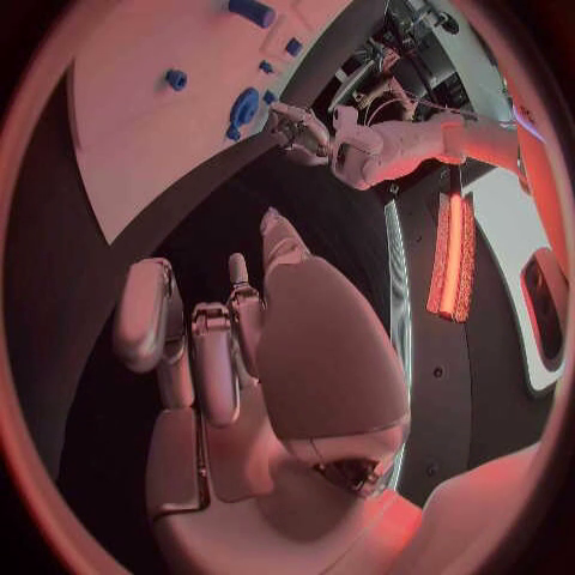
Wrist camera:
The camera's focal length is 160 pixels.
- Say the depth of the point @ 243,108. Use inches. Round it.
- Its depth is about 8 inches.
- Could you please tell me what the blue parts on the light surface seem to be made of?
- They seem to be made of plastic.
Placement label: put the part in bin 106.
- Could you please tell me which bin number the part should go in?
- The part should go in bin 106.
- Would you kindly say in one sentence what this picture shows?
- It is a wide-angle view of a robotic hand in the foreground and a second robot arm near a light surface holding some blue parts.
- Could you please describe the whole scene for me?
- A pale robotic hand with jointed fingers fills the lower part of a round, fisheye-style view, and another robot arm and hand reach in from the upper right. At the upper left, several blue parts sit on a light-coloured surface. Reddish light tints much of the scene, and a bright orange-red glowing strip is visible on the right.
